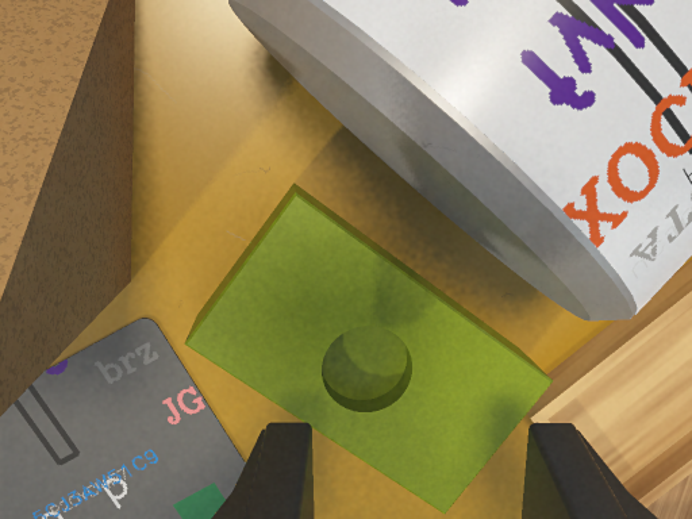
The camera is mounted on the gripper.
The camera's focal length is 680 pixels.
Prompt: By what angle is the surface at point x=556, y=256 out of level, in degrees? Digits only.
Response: 48

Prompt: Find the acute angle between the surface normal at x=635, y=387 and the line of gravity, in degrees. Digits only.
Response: 0

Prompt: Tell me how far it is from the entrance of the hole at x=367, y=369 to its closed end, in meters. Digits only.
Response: 0.007

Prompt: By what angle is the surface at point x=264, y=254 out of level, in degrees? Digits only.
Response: 1

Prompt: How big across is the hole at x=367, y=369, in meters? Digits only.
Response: 0.019

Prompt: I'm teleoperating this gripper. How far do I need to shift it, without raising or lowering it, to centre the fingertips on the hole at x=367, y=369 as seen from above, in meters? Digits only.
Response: 0.008

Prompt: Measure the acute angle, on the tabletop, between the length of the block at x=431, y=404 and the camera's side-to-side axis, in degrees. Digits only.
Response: 37

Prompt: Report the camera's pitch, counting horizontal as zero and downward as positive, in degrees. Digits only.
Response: 77

